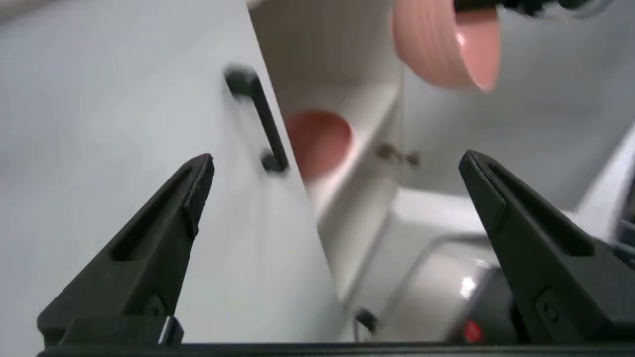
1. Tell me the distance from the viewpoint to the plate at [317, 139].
21 in
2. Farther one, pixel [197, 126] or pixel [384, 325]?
pixel [384, 325]
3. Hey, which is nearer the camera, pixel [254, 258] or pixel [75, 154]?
pixel [75, 154]
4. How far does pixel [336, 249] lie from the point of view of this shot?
29 in
